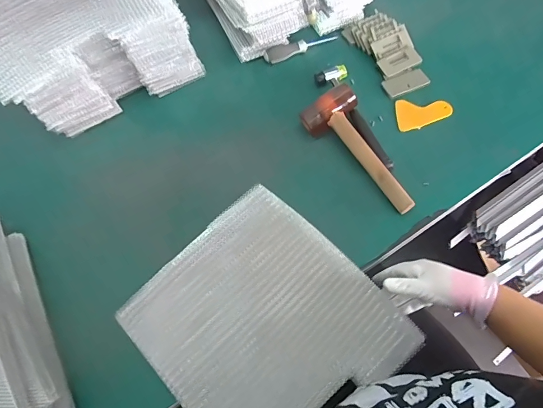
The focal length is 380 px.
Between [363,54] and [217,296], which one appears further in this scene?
[363,54]

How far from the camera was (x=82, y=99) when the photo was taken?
26.41 inches

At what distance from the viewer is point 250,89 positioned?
740 millimetres

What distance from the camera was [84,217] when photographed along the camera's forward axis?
0.687 metres

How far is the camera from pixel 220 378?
484mm

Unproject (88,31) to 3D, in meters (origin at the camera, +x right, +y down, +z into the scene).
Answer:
(-0.272, -0.259, 0.609)

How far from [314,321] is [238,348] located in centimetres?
10.5

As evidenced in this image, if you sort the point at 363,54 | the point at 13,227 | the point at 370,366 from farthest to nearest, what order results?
the point at 363,54, the point at 13,227, the point at 370,366

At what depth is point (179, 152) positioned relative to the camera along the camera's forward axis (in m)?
0.754

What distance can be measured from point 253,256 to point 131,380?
299mm

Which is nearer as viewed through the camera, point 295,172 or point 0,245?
point 0,245

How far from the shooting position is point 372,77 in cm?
71.6

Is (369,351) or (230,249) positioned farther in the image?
(230,249)

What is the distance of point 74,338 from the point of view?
61.3 centimetres

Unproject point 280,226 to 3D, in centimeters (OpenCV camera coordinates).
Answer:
(1.5, 3.4, 56.5)

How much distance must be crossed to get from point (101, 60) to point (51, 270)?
0.350m

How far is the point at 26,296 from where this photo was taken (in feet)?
1.778

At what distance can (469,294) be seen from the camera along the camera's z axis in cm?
46.5

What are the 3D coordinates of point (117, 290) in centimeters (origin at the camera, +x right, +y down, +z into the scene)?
(-25.9, 14.8, 67.4)

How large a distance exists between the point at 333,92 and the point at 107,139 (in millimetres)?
416

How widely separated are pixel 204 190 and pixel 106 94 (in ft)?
0.773

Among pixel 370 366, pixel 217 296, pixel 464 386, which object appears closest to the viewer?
pixel 464 386

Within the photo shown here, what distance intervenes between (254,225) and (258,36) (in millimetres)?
401
